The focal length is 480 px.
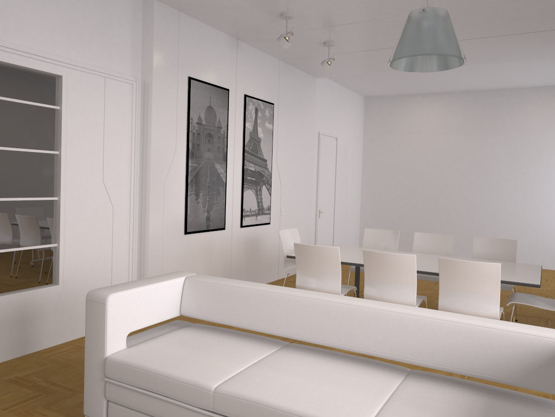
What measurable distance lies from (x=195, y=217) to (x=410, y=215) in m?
6.24

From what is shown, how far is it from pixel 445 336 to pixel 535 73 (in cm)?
741

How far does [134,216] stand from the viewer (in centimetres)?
495

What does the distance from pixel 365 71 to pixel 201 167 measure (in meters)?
3.55

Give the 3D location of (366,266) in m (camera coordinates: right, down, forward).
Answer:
(0.81, 0.62, 4.36)

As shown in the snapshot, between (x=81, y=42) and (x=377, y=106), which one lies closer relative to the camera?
(x=81, y=42)

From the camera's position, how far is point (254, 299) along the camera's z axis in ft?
9.65

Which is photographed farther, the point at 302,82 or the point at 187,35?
the point at 302,82

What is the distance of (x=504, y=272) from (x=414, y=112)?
6.45 metres

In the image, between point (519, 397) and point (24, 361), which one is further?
point (24, 361)

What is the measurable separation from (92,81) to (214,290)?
255 cm

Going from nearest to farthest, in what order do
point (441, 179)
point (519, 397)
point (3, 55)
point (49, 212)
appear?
point (519, 397) → point (3, 55) → point (49, 212) → point (441, 179)

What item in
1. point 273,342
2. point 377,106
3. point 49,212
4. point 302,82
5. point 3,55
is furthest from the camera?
point 377,106

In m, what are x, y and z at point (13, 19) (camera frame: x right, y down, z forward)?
(-2.08, -1.41, 3.80)

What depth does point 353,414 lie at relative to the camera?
2.06 m

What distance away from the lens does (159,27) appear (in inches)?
195

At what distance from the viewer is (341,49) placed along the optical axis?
21.4 feet

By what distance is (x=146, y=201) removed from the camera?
498 centimetres

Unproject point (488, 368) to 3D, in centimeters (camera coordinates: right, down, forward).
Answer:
(100, 81, 228)

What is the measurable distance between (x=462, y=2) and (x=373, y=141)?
619cm

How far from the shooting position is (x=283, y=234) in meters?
5.76

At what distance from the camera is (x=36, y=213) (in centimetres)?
409

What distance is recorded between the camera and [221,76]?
234 inches
